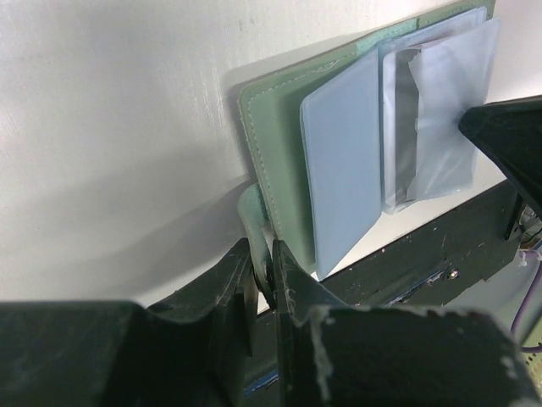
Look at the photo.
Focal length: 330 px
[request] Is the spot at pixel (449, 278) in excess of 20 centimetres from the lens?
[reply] Yes
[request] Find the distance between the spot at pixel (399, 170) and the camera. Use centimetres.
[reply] Approx. 17.9 centimetres
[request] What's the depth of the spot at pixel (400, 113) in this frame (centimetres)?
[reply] Approx. 16.1 centimetres
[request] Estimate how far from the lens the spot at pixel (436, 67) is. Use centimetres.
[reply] Approx. 15.5 centimetres
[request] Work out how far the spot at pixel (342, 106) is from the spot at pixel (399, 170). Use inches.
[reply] Approx. 2.5 inches
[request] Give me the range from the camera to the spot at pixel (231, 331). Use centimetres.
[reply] Approx. 8.0 centimetres
